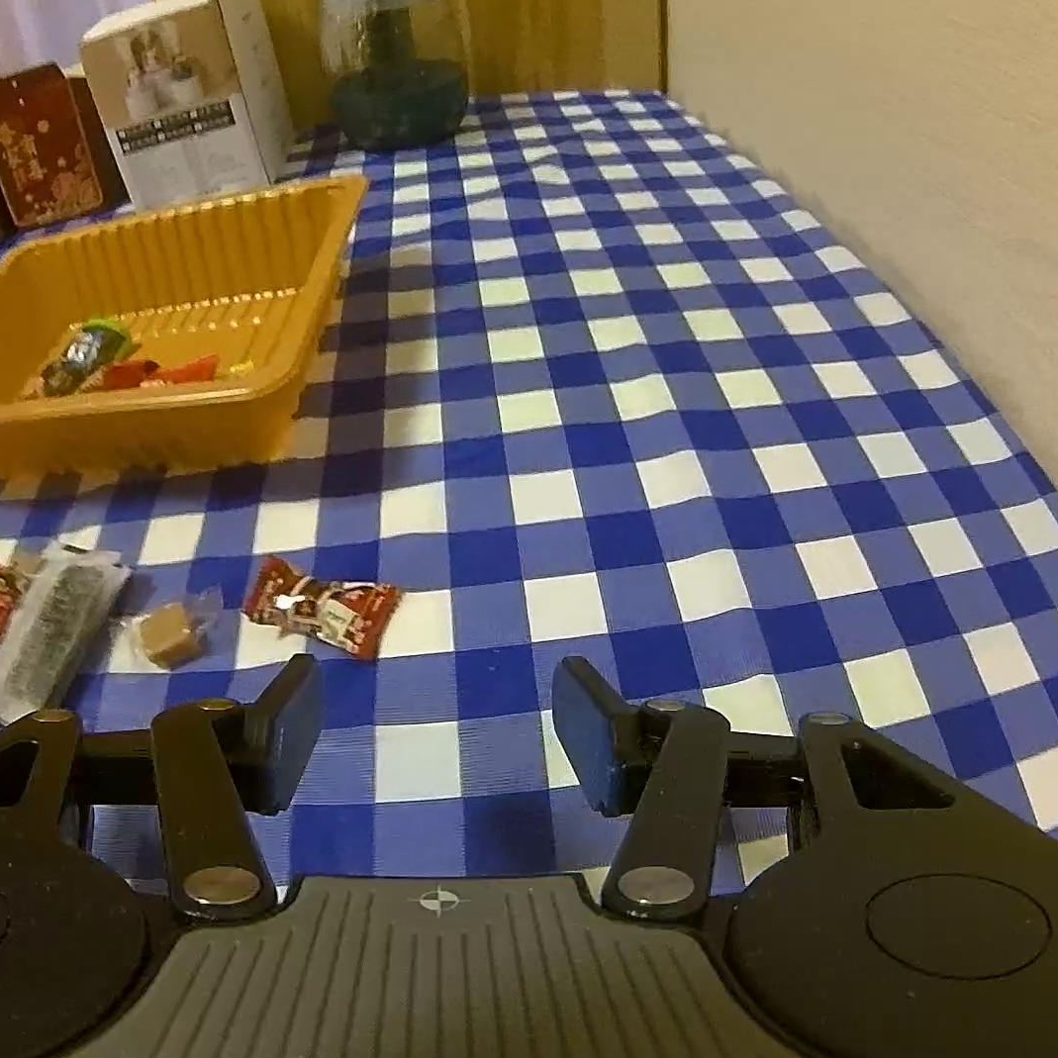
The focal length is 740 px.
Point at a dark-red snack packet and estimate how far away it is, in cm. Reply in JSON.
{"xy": [348, 616], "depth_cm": 26.3}
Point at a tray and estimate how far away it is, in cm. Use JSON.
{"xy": [239, 276], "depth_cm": 45.1}
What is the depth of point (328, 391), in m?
0.377
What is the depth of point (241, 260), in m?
0.445
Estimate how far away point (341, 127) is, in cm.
61.9
